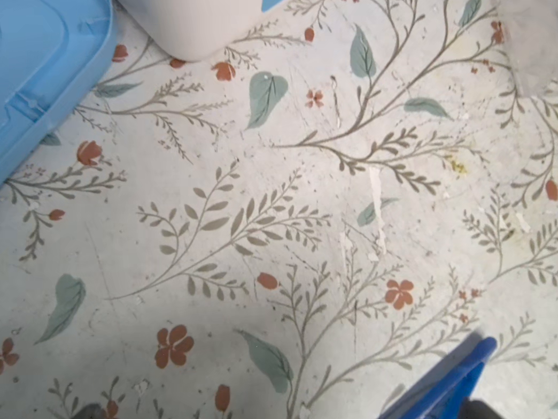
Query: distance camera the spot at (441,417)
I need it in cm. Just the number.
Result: 15.3
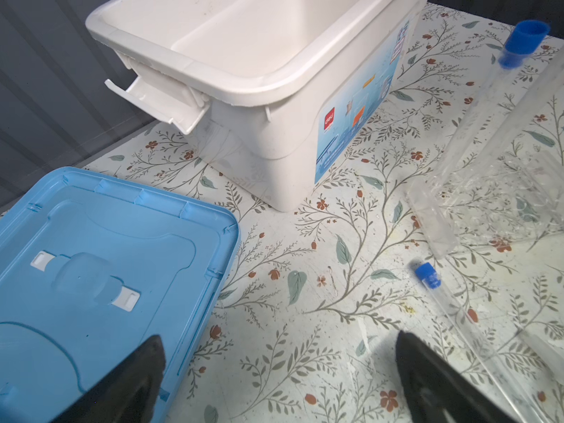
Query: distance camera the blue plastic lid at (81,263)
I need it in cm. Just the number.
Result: 28.2
